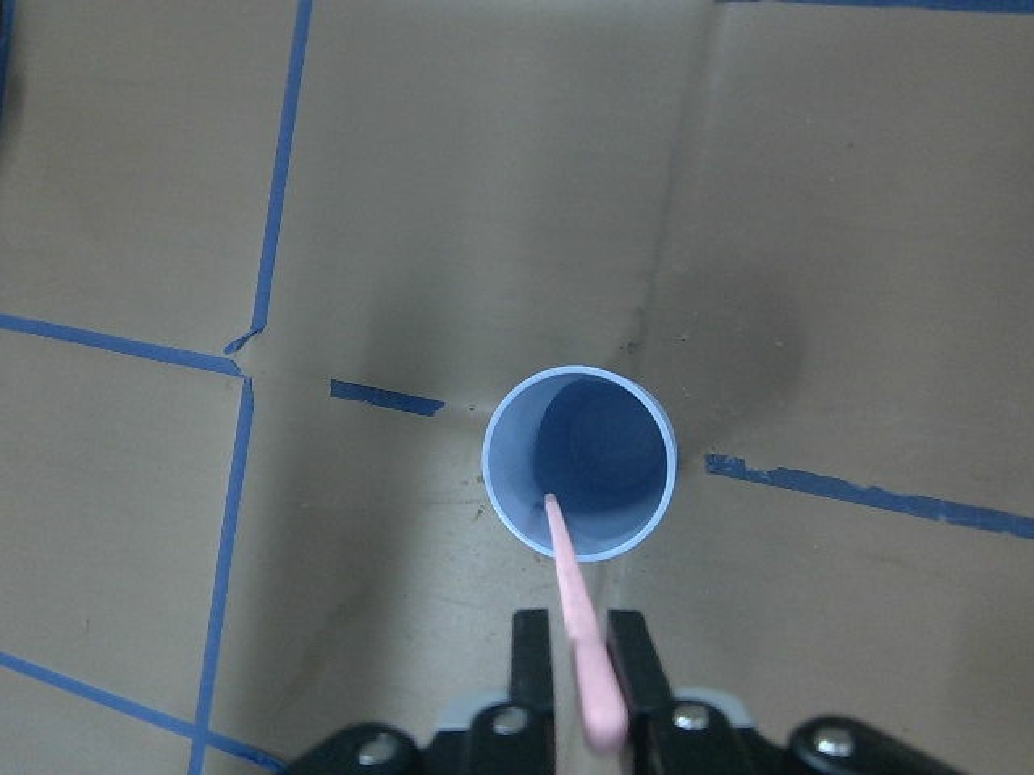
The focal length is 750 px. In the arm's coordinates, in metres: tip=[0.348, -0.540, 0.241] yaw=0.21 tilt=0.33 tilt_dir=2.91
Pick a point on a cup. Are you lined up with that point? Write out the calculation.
Cup: at (601, 444)
Going straight down, the gripper lands at: (681, 517)
Error right in the image ~ -0.040 m
Error up in the image ~ 0.038 m
Image right, in the arm's axes = (cos(yaw), sin(yaw)) = (cos(0.21), sin(0.21)) = (0.978, 0.208)
Image up, in the arm's axes = (-sin(yaw), cos(yaw)) = (-0.208, 0.978)
Move = error right * image right + error up * image up = -0.040 * (0.978, 0.208) + 0.038 * (-0.208, 0.978) = (-0.047, 0.029) m
Target = tip + move = (0.348, -0.540) + (-0.047, 0.029) = (0.301, -0.511) m
Length of the move = sqrt((-0.047)**2 + 0.029**2) = 0.055 m
Lined up (within 0.02 m)? 0.055 >= 0.02, so no
